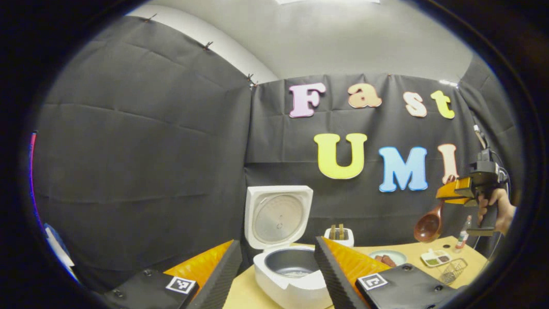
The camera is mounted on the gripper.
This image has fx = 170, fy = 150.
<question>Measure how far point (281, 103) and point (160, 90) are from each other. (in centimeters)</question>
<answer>93 cm</answer>
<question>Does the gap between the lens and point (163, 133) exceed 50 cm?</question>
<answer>yes</answer>
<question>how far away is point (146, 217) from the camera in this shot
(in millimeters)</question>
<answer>536 mm</answer>
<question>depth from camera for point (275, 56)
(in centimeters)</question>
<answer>241 cm</answer>
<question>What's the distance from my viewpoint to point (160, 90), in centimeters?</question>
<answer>64 cm</answer>
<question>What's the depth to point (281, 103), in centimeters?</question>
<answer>131 cm</answer>
